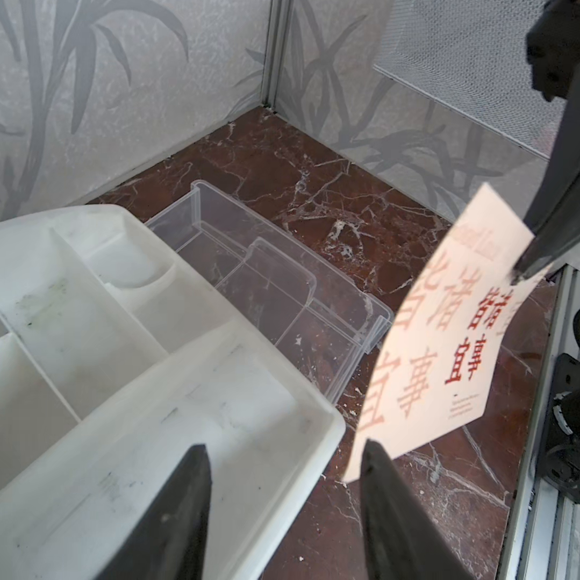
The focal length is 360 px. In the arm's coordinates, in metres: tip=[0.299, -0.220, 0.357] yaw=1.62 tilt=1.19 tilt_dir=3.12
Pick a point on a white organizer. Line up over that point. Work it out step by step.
White organizer: at (31, 363)
Going straight down, the gripper lands at: (244, 530)
Gap right in the image ~ -0.132 m
Gap up in the image ~ 0.071 m
Image right, in the arm's axes = (cos(yaw), sin(yaw)) = (cos(1.62), sin(1.62)) = (-0.049, 0.999)
Image up, in the arm's axes = (-sin(yaw), cos(yaw)) = (-0.999, -0.049)
Move = gap right * image right + gap up * image up = -0.132 * (-0.049, 0.999) + 0.071 * (-0.999, -0.049) = (-0.064, -0.135) m
Goal = tip + move = (0.299, -0.220) + (-0.064, -0.135) = (0.235, -0.355) m
Length of the move = sqrt((-0.064)**2 + (-0.135)**2) = 0.149 m
Lined up to begin with (within 0.02 m)? 0.149 >= 0.02, so no
